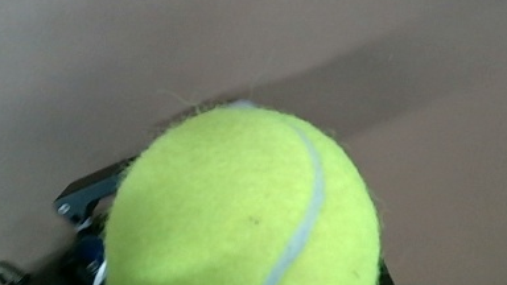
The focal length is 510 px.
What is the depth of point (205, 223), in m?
0.104
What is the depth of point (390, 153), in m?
0.456
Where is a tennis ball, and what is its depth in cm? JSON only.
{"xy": [244, 248], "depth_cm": 10.1}
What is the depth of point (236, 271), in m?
0.100
